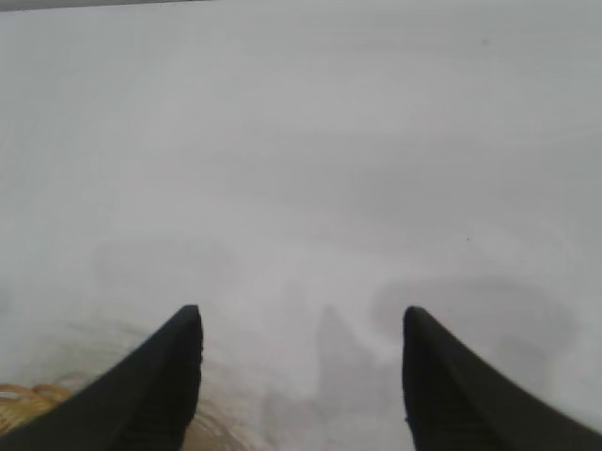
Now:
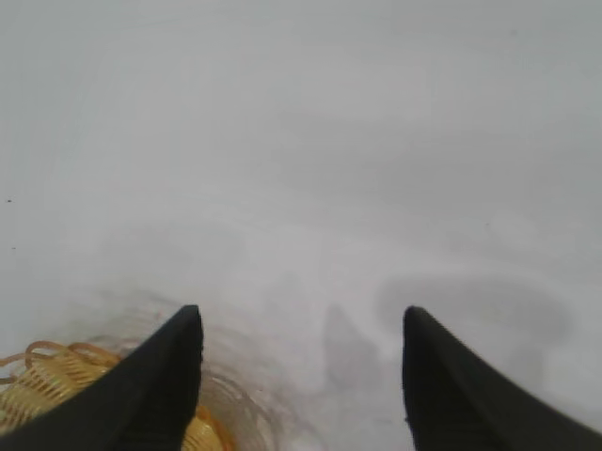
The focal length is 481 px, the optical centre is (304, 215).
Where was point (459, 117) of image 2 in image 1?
[435, 124]
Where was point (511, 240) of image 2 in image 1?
[496, 249]
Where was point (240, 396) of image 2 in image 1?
[220, 433]
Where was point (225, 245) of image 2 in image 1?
[199, 270]
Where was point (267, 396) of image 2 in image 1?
[249, 430]
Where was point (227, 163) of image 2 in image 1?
[199, 183]
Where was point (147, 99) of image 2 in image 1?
[115, 121]
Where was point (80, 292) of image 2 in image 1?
[49, 328]
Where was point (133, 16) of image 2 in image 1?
[98, 38]
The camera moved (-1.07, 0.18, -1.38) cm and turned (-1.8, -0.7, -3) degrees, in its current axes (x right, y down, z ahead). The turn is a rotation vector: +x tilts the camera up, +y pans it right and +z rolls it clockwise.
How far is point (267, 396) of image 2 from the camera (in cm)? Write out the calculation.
Match in image 1: (249, 430)
Lens distortion: small
Without the rotation = (249, 430) rotated by (1.8, 0.7, 3) degrees = (245, 409)
Disparity in x = 245 - 267 = -22 px
Pixels from centre = 245 - 304 = -59 px
Depth = (focal length × move right - pixels from centre × move ahead) / disparity = (481 × (-1.07) - (-59) × (-1.38)) / (-22) = (-514.67 - 81.42) / (-22) = -596.09 / (-22) = 27.1 cm
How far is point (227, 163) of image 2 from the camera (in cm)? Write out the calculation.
Match in image 1: (199, 183)
Lens distortion: small
Without the rotation = (199, 183) rotated by (1.8, 0.7, 3) degrees = (207, 163)
Disparity in x = 207 - 227 = -20 px
Pixels from centre = 207 - 304 = -97 px
Depth = (focal length × move right - pixels from centre × move ahead) / disparity = (481 × (-1.07) - (-97) × (-1.38)) / (-20) = (-514.67 - 133.86) / (-20) = -648.53 / (-20) = 32.4 cm
